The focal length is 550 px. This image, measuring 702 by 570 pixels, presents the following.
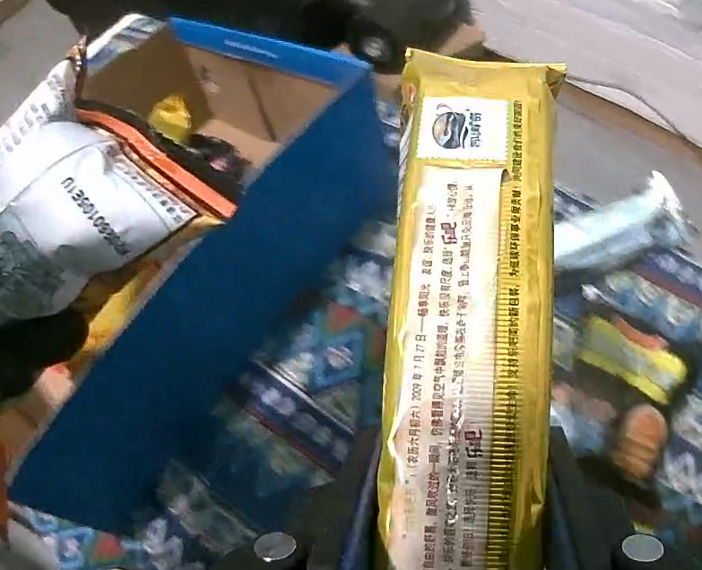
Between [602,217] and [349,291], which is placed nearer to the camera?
[602,217]

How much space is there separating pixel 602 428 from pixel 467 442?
0.20 meters

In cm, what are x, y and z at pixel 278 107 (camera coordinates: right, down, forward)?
(-5.9, -13.3, 40.5)

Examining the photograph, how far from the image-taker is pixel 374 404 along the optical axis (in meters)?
0.31

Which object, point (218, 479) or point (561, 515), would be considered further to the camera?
point (218, 479)

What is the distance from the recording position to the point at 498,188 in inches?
4.10

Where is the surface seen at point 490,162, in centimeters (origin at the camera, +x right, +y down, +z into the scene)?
(2.7, -2.5, 10.6)

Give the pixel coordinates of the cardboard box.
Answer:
[232, 228]

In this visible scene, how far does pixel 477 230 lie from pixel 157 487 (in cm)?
27.9

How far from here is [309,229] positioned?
0.33m

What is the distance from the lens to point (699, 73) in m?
0.67

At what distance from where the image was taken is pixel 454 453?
0.09 meters

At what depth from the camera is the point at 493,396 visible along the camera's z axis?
92mm

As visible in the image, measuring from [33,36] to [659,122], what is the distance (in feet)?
6.71

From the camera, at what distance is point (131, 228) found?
131 mm

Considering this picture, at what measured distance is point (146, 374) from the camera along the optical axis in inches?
10.40

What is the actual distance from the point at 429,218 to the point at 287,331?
9.87 inches

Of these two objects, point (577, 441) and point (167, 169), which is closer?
point (167, 169)
